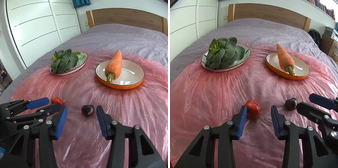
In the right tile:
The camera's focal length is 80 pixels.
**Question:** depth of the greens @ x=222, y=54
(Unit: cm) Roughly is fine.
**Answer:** It's roughly 19 centimetres from the lens.

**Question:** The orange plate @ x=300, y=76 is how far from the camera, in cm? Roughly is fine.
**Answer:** The depth is 21 centimetres.

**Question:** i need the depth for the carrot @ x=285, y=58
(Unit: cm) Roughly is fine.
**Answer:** It's roughly 23 centimetres from the lens.

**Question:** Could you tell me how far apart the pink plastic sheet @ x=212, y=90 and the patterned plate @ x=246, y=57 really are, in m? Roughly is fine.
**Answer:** Straight line: 0.16 metres.

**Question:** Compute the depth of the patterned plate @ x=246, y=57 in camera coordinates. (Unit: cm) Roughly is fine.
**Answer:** Looks like 26 centimetres.

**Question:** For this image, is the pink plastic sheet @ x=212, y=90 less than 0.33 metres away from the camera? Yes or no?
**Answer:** Yes.

